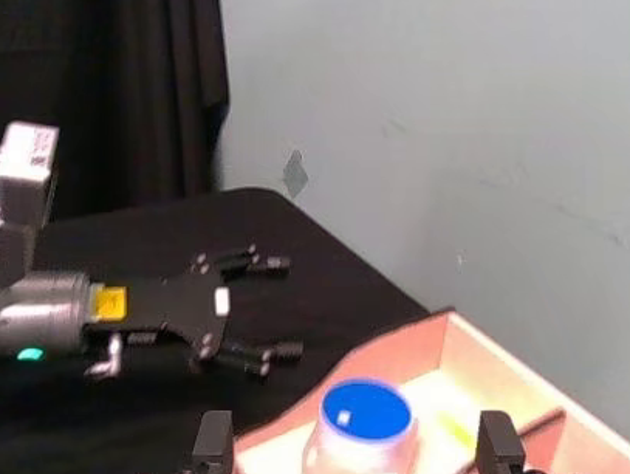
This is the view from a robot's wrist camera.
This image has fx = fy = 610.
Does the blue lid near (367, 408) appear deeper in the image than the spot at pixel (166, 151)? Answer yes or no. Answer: no
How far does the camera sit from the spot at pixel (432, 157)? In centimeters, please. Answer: Its depth is about 63.4 cm.
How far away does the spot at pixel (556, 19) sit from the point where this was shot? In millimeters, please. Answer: Approximately 474 mm.
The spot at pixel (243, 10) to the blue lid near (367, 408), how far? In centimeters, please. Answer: ~72.5 cm
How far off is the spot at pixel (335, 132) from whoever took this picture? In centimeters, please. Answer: 77.8 cm from the camera.
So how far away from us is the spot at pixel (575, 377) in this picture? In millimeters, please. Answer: Roughly 535 mm.
